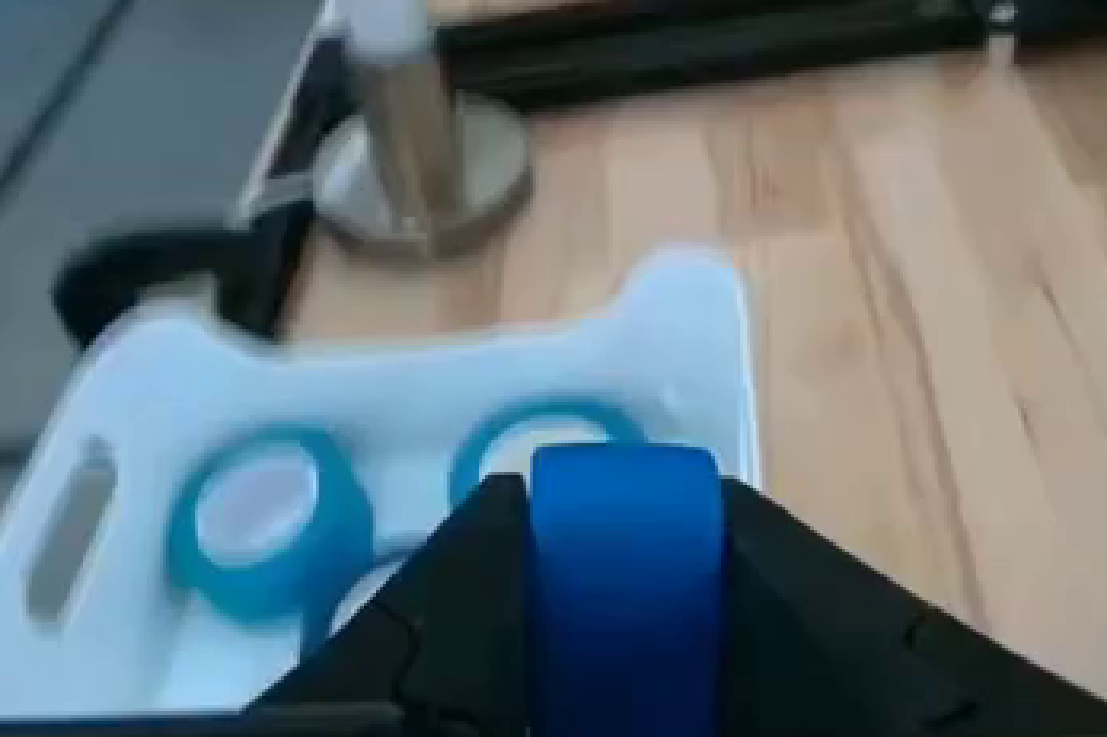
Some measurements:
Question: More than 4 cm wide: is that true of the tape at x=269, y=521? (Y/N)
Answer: Y

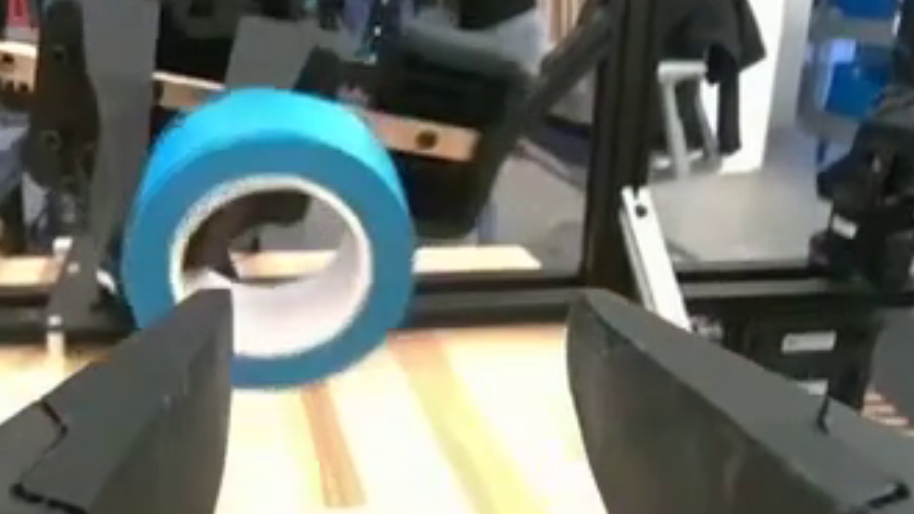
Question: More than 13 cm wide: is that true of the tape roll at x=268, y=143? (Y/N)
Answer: N

